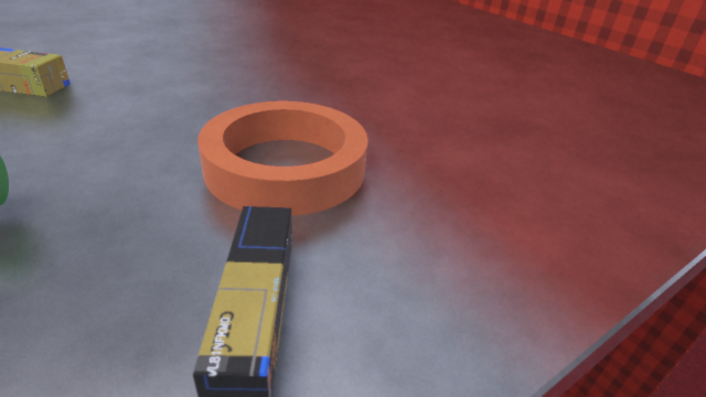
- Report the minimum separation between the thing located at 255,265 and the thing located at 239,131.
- 2.3 centimetres
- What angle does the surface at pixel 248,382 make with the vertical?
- 0 deg
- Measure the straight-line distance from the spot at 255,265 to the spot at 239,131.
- 14.0 centimetres
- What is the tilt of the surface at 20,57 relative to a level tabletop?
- 1 deg
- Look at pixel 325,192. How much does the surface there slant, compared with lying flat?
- 90 deg
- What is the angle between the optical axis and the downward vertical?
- 55 deg
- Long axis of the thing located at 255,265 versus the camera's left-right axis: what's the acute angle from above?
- 89 deg
